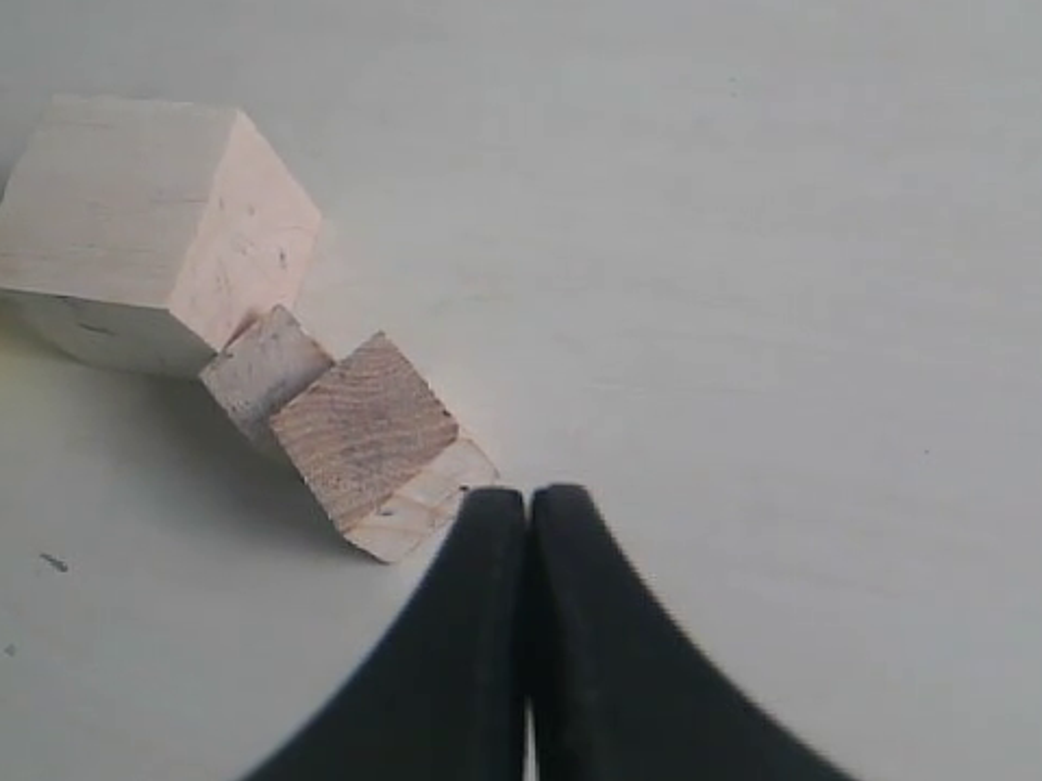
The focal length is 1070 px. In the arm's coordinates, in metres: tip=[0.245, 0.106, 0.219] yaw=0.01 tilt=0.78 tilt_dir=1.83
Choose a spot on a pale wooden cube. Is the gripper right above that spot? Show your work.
Pale wooden cube: pixel (153, 229)
Spot straight below the gripper: (682, 670)
Offset right in the image ≈ -0.165 m
Offset up in the image ≈ 0.135 m
Image right, in the arm's axes = (cos(yaw), sin(yaw)) = (cos(0.01), sin(0.01)) = (1.000, 0.010)
Image up, in the arm's axes = (-sin(yaw), cos(yaw)) = (-0.010, 1.000)
Move = offset right × image right + offset up × image up = -0.165 × (1.000, 0.010) + 0.135 × (-0.010, 1.000) = (-0.166, 0.133) m
Goal = tip + move = (0.245, 0.106) + (-0.166, 0.133) = (0.079, 0.239) m
Length of the move = √((-0.166)² + 0.133²) = 0.213 m
Lined up (within 0.02 m)? 0.213 ≥ 0.02, so no
